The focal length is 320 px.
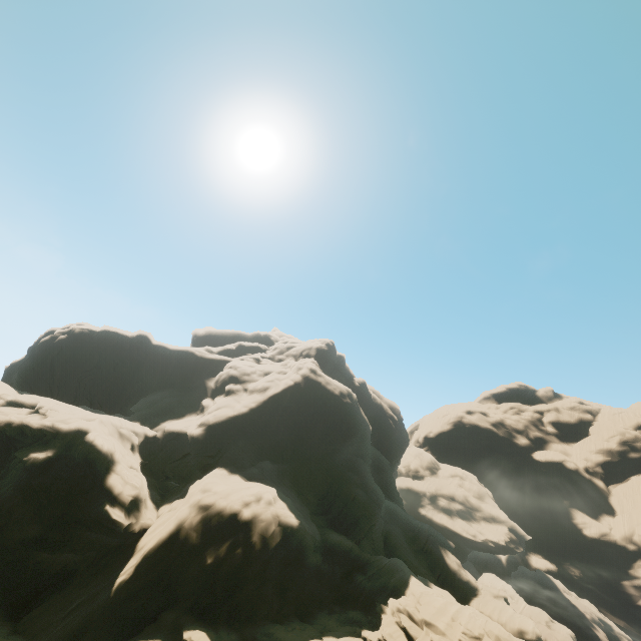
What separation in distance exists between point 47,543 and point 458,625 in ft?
85.1

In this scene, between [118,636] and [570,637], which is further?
[570,637]

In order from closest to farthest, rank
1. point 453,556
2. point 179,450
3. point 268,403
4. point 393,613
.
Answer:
point 393,613 → point 179,450 → point 268,403 → point 453,556

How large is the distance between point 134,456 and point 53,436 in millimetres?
6662

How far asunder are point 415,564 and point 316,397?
72.0 ft

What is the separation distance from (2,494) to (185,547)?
12542mm

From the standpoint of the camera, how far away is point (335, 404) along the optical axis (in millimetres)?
42438

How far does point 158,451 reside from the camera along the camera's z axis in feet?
103

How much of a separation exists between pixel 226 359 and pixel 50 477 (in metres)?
29.7

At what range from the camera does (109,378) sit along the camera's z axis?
43.7 metres

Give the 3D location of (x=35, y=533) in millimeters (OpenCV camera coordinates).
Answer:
(-17337, 12949, 19500)

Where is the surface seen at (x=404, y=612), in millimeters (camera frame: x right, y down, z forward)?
(5394, 18831, 20672)

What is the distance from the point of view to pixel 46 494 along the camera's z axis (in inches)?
811

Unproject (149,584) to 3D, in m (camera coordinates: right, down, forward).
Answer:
(-10.56, 16.33, 19.83)

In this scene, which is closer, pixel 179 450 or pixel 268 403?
pixel 179 450

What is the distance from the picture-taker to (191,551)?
21.2m

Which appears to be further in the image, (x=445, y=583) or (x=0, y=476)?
(x=445, y=583)

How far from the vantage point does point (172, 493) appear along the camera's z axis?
96.7 feet

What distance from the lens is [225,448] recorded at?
3184 centimetres

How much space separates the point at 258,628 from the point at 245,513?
629 centimetres

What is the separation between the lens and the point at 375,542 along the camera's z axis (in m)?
34.3

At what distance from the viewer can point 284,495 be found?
29.8 metres

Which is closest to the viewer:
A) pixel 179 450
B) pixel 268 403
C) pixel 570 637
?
pixel 179 450
